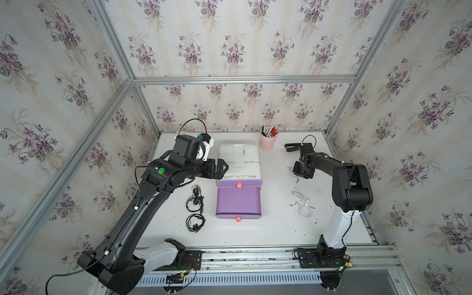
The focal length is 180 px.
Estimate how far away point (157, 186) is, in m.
0.417
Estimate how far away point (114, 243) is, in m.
0.376
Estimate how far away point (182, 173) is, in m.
0.465
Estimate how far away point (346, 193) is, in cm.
52.6
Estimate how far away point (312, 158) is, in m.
0.742
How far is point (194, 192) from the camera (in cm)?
93.9
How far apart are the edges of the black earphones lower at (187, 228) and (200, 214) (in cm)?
8.0
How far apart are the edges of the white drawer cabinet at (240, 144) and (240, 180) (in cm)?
18.1
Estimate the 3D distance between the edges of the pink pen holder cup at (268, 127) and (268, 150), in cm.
14.5
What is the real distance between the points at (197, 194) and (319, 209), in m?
0.618
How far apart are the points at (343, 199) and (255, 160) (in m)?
0.372
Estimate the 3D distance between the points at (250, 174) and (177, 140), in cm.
37.2
